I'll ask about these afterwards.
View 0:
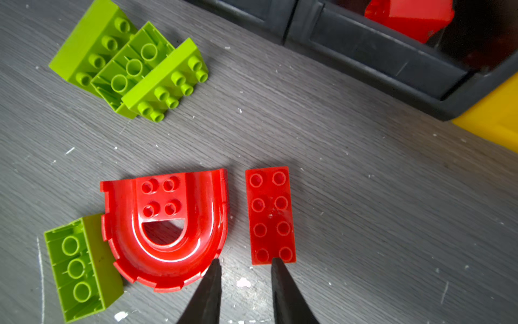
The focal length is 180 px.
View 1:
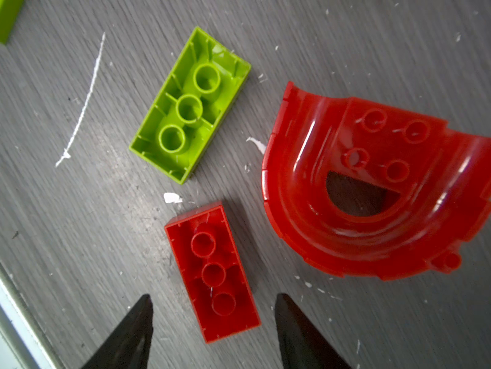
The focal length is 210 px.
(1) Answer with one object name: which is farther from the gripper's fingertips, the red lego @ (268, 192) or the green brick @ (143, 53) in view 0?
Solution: the green brick
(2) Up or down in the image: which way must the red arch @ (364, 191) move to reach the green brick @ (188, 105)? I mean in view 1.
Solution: up
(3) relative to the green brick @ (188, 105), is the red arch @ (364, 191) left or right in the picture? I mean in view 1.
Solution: right
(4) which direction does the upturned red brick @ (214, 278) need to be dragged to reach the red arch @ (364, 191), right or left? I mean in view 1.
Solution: right
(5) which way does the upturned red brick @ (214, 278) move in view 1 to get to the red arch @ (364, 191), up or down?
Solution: up
